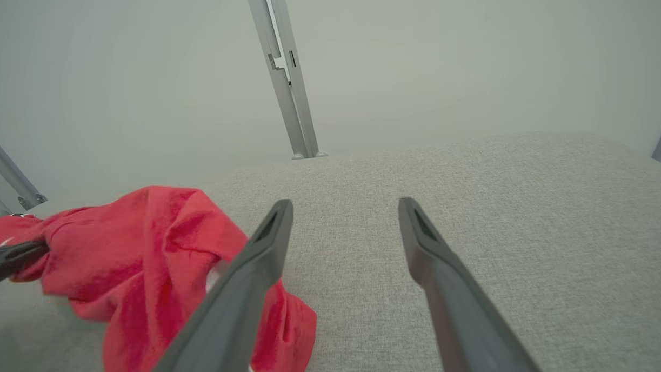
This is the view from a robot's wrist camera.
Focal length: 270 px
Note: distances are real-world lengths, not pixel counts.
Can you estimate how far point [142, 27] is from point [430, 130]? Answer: 0.736 m
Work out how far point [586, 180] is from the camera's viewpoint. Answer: 0.267 m
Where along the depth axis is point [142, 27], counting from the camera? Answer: 0.619 m
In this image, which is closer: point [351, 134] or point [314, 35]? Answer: point [314, 35]
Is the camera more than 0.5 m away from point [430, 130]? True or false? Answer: true
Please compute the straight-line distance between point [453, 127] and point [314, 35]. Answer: 0.398 m
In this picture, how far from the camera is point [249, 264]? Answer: 0.078 m
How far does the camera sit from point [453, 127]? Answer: 0.661 m
